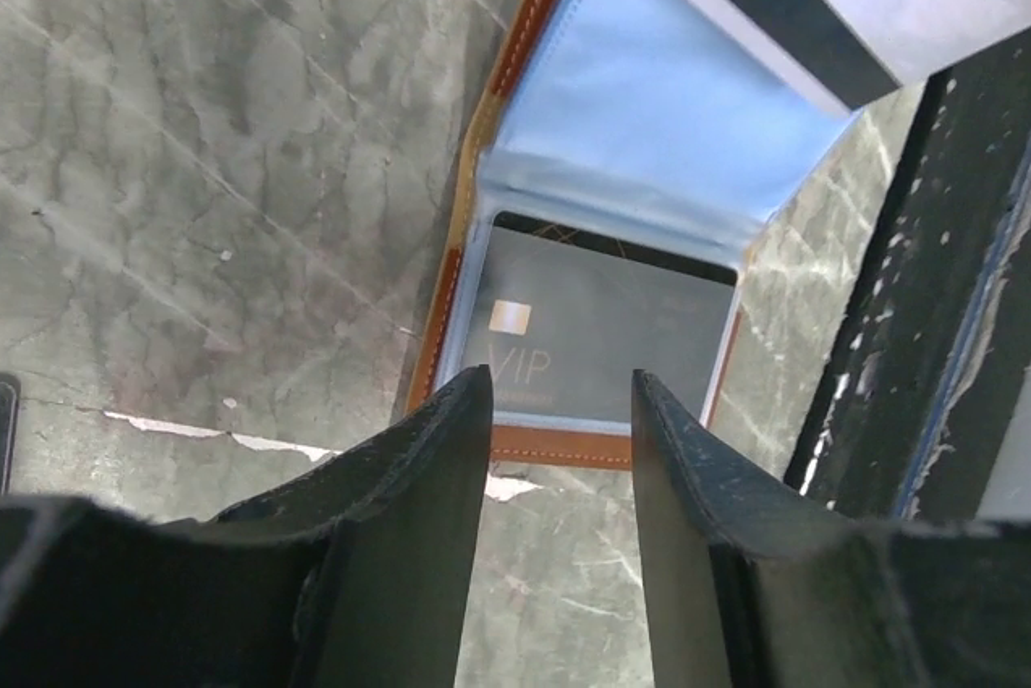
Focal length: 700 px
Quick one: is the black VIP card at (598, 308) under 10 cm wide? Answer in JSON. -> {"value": true}
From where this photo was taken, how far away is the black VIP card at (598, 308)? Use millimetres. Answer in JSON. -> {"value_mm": 203}
